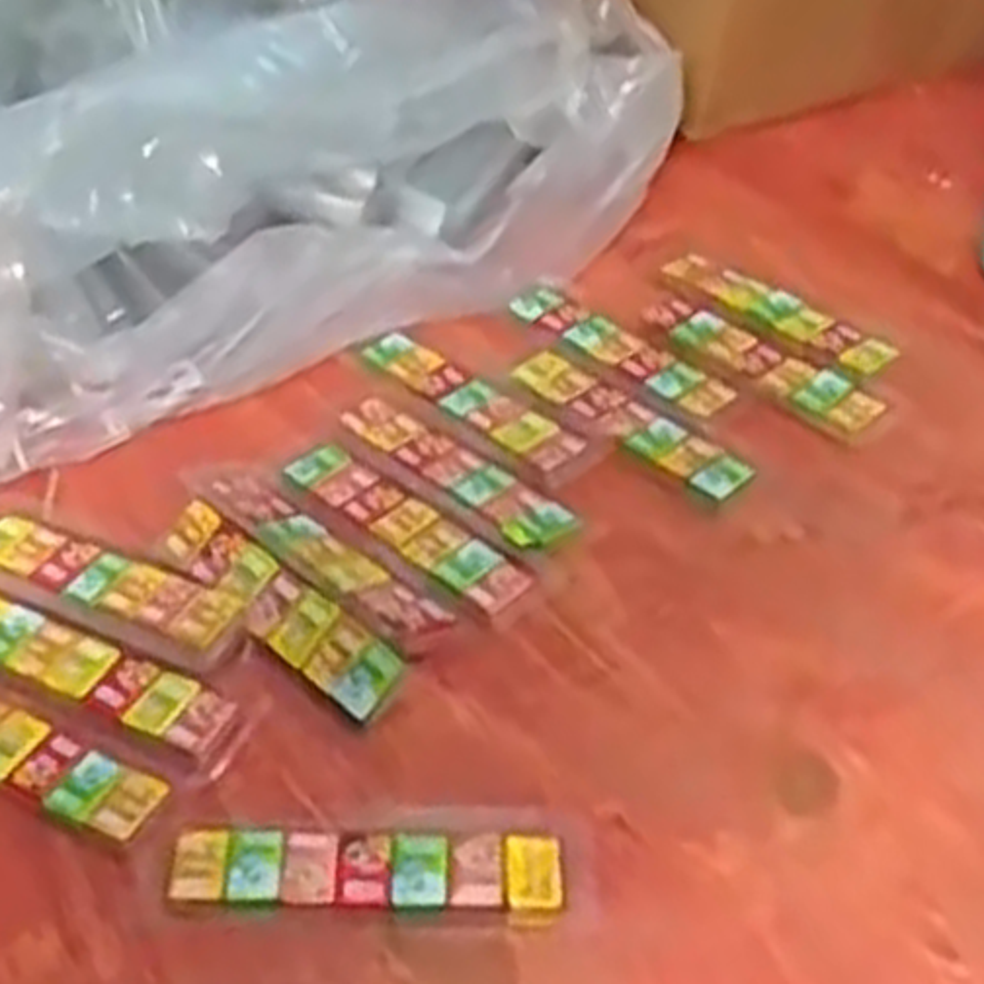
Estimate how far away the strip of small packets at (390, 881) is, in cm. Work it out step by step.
Edge pixels: (168, 873), (564, 875)
True span ≈ 12.1 cm
Span in pixels = sqrt((564 - 168)^2 + (875 - 873)^2) = 396 px
Focal length ≈ 1540 px
Depth = focal length * true span / span in pixels = 1540 * 12.1 / 396 = 47.1 cm
